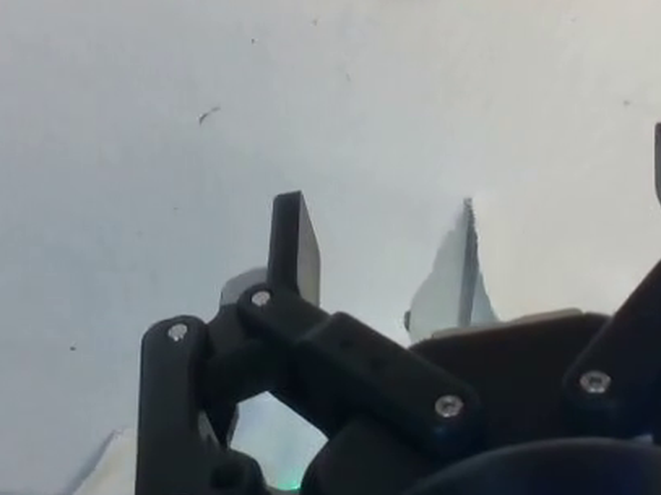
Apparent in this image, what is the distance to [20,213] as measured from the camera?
0.596 meters

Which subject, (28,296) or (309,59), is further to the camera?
(28,296)

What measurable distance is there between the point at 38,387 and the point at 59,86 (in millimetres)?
251

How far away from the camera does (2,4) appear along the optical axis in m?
0.510

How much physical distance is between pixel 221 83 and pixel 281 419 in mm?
274

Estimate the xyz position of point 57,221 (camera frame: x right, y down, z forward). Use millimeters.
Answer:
(-163, -15, 599)

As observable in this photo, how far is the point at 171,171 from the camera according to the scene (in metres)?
0.572

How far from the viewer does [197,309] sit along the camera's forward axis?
0.643 m

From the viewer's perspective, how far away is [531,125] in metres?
0.543

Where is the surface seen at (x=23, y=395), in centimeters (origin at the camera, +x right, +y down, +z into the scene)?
(-21.7, 10.5, 70.4)

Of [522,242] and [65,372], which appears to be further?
[65,372]

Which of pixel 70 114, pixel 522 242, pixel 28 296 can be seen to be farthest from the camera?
pixel 28 296

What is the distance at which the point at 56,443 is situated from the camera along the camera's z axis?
0.738 m

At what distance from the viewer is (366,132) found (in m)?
0.549

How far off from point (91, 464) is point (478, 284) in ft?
1.126

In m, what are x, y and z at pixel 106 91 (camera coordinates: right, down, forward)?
(-0.119, -0.083, 0.539)

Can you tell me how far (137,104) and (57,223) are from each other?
0.102 metres

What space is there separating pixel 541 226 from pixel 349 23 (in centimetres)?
17.2

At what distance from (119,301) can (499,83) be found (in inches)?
11.00

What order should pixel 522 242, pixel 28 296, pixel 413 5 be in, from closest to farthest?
pixel 413 5 < pixel 522 242 < pixel 28 296

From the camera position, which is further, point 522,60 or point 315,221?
point 315,221

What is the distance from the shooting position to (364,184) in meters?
0.572

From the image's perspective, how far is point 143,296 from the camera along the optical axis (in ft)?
2.089
